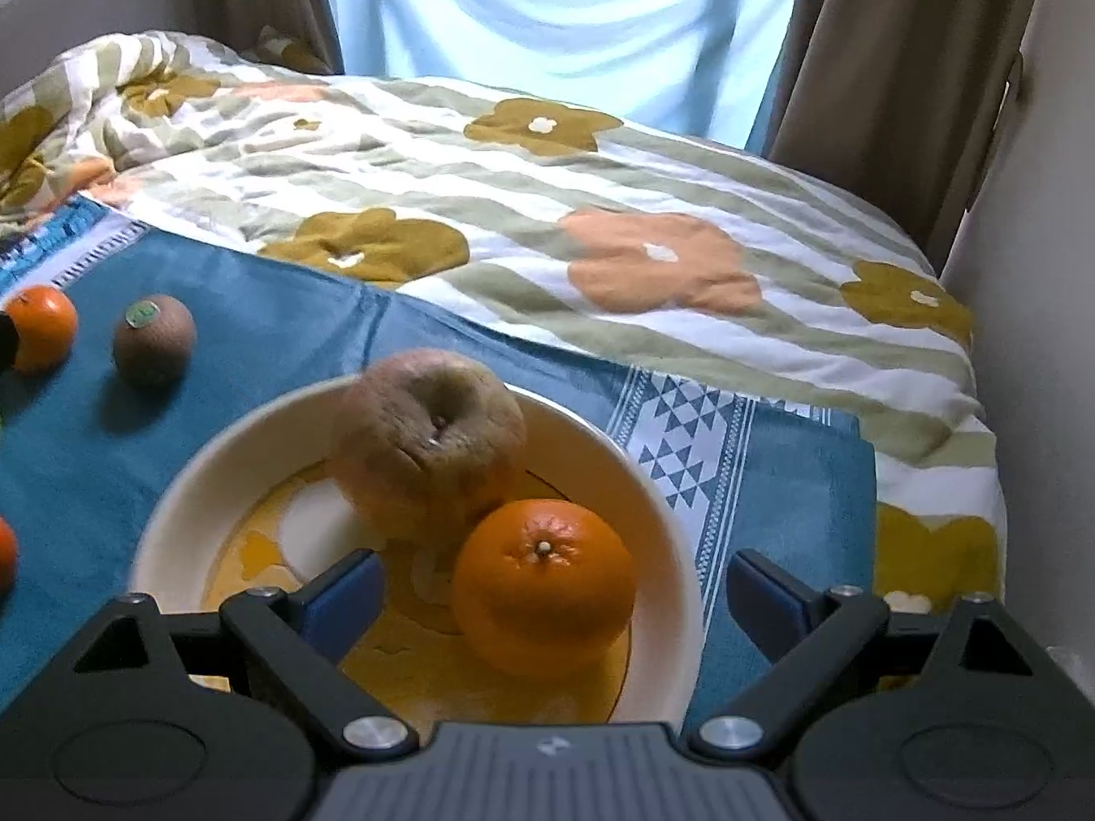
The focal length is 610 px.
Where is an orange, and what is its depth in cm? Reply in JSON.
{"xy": [544, 580], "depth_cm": 17.9}
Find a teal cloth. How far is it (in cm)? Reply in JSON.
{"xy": [93, 451], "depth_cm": 24.5}
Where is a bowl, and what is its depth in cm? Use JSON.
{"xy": [265, 473], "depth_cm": 23.5}
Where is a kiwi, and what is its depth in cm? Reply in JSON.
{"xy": [157, 330], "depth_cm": 26.5}
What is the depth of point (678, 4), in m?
1.202
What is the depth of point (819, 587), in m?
0.237
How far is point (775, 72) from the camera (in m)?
1.178
